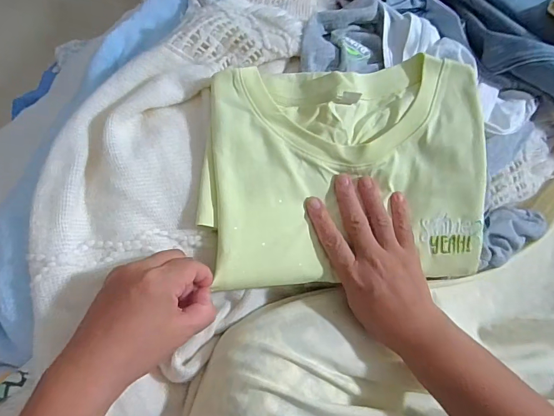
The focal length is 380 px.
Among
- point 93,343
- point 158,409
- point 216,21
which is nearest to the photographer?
point 93,343

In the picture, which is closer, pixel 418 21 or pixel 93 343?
pixel 93 343

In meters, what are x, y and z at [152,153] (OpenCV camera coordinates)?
(-0.118, -0.052, 0.348)

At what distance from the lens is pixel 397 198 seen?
0.373 metres

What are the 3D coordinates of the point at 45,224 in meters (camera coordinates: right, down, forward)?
(-0.193, 0.014, 0.307)

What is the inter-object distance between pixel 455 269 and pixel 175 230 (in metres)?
0.274

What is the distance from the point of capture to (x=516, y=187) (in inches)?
17.57

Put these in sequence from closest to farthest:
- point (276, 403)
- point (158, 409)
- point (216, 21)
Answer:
point (276, 403), point (158, 409), point (216, 21)

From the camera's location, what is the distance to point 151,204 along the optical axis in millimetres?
335

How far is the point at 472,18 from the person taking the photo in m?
0.418

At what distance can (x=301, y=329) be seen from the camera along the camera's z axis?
35.0cm

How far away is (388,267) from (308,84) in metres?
0.192

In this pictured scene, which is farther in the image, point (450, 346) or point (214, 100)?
point (214, 100)

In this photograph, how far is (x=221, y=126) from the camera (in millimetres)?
352

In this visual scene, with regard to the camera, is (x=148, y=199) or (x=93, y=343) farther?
(x=148, y=199)

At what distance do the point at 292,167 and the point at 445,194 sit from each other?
0.151 m

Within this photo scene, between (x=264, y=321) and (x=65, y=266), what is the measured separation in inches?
7.05

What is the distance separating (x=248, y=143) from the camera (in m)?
0.354

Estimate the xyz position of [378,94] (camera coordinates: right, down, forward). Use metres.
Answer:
(0.101, -0.114, 0.383)

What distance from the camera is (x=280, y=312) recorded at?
1.196 feet

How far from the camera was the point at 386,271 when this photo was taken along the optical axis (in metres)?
0.340

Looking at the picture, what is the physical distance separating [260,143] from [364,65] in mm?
158

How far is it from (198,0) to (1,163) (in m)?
0.345
